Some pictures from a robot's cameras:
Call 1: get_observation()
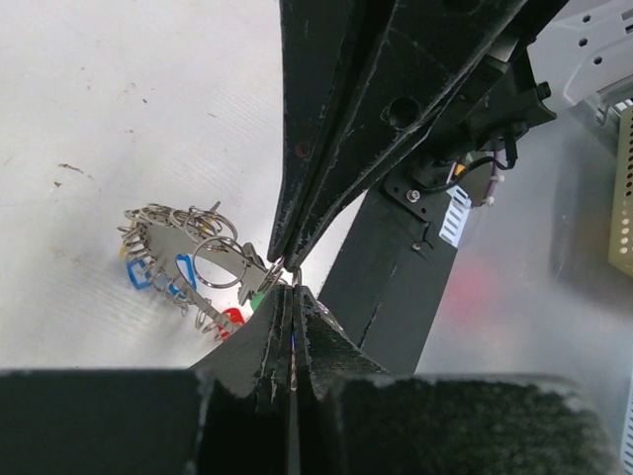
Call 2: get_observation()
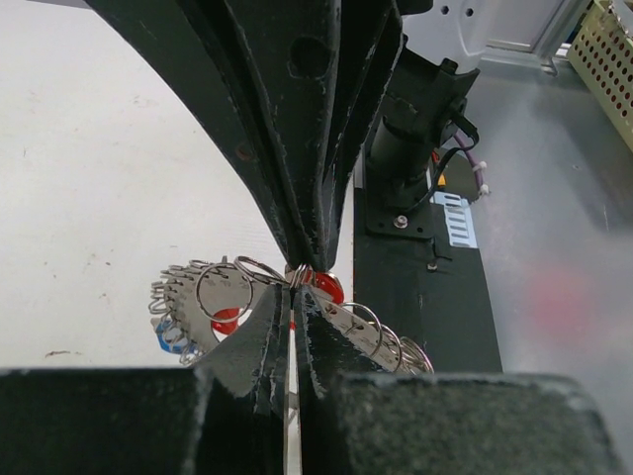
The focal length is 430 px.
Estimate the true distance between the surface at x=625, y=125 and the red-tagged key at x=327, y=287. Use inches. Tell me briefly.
Roughly 23.5 inches.
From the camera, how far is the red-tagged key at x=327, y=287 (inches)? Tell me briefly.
It's about 6.1 inches away.
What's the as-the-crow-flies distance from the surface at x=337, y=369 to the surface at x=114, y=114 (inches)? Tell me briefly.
I get 19.2 inches.
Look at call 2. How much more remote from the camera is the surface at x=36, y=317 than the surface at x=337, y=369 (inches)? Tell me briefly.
Around 10.0 inches deeper.
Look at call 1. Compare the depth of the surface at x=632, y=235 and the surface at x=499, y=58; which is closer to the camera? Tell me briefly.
It looks like the surface at x=499, y=58 is nearer.
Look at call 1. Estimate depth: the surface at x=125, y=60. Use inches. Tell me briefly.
Approximately 14.1 inches.
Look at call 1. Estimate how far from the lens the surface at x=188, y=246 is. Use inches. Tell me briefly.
About 7.6 inches.
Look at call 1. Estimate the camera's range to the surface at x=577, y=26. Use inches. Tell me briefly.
Its depth is about 13.3 inches.
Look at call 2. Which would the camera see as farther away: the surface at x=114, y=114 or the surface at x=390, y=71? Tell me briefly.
The surface at x=114, y=114, it's more distant.
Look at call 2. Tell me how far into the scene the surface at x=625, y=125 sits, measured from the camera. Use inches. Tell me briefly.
The surface at x=625, y=125 sits about 22.4 inches away.
